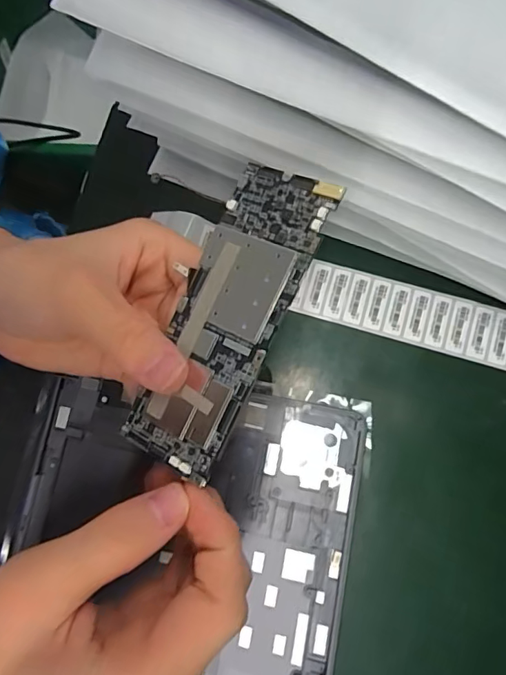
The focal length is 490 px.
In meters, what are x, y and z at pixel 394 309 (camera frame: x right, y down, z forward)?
(0.083, -0.016, 0.292)

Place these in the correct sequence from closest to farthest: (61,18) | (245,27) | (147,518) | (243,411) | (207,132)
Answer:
(147,518) → (245,27) → (207,132) → (243,411) → (61,18)

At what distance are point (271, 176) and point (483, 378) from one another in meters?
0.174

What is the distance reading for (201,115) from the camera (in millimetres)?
225

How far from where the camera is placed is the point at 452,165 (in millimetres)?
196

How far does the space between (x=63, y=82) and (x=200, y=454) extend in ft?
2.399

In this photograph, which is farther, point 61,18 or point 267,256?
point 61,18

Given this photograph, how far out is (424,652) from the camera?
0.863ft

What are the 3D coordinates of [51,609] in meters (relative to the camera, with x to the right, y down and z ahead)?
(-0.067, 0.090, 0.163)

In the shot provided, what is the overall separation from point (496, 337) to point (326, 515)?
14.0 cm

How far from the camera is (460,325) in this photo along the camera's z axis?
28.9 cm

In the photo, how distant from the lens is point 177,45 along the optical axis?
20.6cm

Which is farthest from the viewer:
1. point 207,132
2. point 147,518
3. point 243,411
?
point 243,411

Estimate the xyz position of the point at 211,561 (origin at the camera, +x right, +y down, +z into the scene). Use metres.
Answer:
(-0.015, 0.078, 0.173)

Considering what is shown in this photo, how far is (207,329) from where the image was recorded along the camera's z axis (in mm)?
193

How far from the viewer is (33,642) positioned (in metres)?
0.156

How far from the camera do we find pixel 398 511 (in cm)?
27.5

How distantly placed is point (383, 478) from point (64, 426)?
0.178 meters

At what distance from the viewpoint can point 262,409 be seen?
263 millimetres

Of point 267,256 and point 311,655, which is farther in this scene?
point 311,655

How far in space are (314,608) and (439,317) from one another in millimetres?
170

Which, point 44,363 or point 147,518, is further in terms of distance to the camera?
point 44,363

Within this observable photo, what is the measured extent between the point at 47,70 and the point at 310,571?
2.499ft
